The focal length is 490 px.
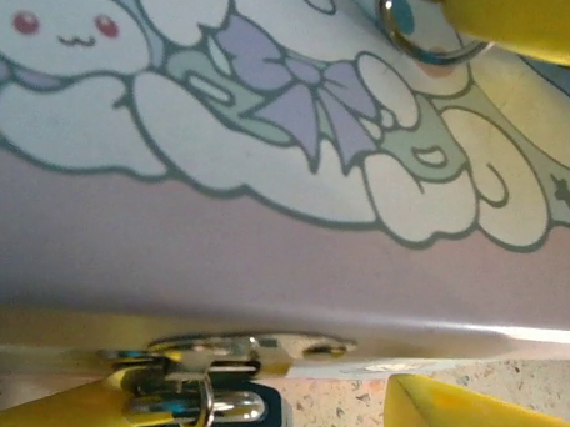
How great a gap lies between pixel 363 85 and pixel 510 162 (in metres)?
0.024

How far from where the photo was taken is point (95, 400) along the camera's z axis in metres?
0.076

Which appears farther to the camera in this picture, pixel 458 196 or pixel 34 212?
pixel 458 196

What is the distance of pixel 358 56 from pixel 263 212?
0.026 meters

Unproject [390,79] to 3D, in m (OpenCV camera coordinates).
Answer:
(0.013, -0.016, 0.060)

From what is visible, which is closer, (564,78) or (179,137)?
(179,137)

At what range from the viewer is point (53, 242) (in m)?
0.034

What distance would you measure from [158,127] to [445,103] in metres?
0.039

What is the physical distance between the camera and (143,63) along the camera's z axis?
4.2 cm

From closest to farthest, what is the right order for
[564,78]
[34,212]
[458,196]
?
[34,212] < [458,196] < [564,78]

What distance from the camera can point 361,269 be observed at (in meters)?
0.047

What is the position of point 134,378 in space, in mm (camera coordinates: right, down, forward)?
(-24, 26, 76)

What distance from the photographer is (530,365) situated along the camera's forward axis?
0.569 feet

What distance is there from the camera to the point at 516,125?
0.227ft

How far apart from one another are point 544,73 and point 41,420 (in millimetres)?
94

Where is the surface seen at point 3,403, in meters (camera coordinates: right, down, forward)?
(-0.053, 0.036, 0.087)

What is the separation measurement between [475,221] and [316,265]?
0.024 metres

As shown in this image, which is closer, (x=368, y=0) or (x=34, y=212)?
(x=34, y=212)

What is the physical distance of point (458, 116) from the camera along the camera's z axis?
2.50 inches

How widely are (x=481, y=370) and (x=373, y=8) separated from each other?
0.134m

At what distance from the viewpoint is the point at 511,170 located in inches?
2.55

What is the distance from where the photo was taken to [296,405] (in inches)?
4.72

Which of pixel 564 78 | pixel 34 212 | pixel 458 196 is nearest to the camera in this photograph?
pixel 34 212
